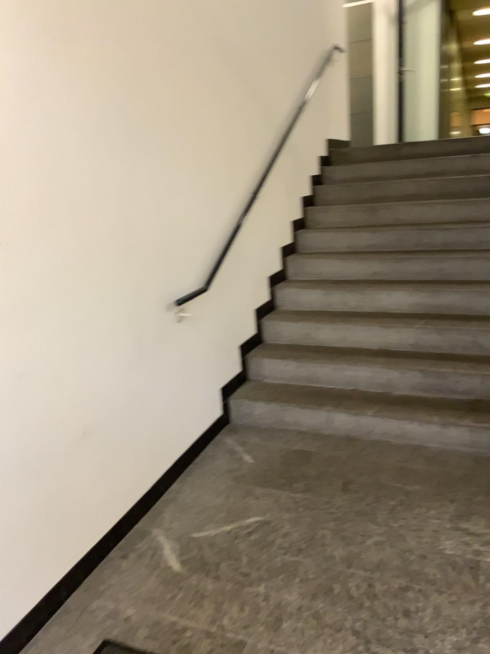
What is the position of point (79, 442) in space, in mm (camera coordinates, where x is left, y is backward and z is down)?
(608, -1990, 450)

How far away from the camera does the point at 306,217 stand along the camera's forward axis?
15.5ft

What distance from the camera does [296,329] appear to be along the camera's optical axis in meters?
3.58

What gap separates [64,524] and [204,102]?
6.90 ft

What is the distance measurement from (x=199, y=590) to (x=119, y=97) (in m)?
1.89

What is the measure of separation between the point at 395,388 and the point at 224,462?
1.04m

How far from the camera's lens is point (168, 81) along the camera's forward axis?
8.13ft

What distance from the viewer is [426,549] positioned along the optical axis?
2051 mm

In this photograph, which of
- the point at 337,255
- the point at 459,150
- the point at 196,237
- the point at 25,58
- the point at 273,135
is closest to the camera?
the point at 25,58

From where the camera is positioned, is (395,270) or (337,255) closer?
(395,270)

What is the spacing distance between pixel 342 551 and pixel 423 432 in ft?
3.11

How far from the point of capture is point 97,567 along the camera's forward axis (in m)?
2.07

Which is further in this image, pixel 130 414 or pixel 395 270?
pixel 395 270

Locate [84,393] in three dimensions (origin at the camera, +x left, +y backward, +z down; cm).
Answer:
(59, -201, 27)

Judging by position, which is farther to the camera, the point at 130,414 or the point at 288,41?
the point at 288,41

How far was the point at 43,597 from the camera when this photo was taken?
6.07ft

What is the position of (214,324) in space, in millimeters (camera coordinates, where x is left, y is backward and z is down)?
(166, -3043, 26)

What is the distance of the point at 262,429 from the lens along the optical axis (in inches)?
122

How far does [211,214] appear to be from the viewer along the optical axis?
295 centimetres

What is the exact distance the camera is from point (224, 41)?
9.86 ft

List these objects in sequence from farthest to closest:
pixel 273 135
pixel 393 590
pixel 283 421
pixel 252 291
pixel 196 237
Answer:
pixel 273 135, pixel 252 291, pixel 283 421, pixel 196 237, pixel 393 590

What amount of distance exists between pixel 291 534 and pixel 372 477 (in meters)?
0.56

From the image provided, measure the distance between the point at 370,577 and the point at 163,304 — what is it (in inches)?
56.0
